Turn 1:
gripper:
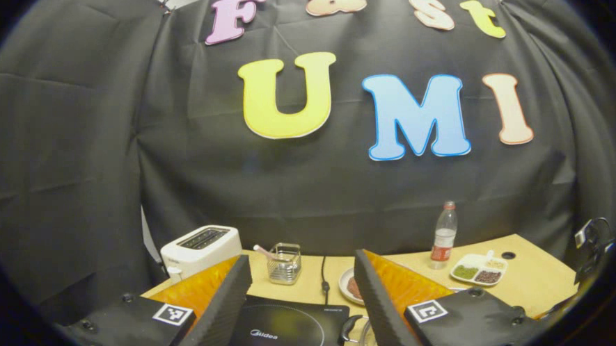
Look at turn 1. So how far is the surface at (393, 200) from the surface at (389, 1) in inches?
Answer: approx 36.1 inches
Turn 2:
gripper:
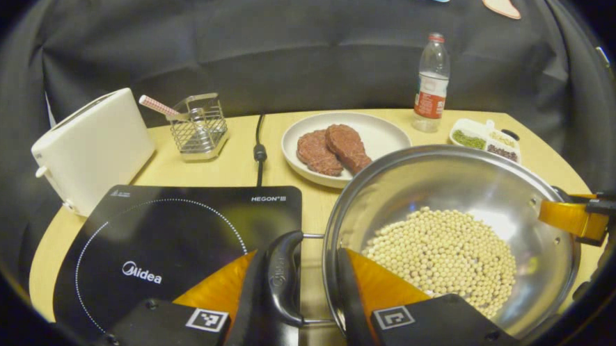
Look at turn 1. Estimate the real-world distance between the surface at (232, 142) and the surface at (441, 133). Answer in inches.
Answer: approx 27.8 inches
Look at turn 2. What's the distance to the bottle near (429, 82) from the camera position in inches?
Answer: The camera is 13.2 inches from the bottle near (429, 82).
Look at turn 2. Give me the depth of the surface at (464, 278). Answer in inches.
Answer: Looks like 6.0 inches.
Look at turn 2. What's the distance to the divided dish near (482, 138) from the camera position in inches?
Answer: The depth is 13.5 inches.
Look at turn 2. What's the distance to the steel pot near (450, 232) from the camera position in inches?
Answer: I'd estimate 8.1 inches.
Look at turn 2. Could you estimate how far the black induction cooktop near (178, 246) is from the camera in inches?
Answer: I'd estimate 6.4 inches.
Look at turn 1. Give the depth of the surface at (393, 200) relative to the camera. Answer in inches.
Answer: The surface at (393, 200) sits about 26.0 inches away.
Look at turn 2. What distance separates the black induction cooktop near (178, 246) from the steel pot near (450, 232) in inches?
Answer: 10.8 inches
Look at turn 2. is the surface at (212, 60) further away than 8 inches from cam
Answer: Yes.
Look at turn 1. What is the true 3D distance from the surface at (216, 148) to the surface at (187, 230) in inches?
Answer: Best guess: 16.6 inches.
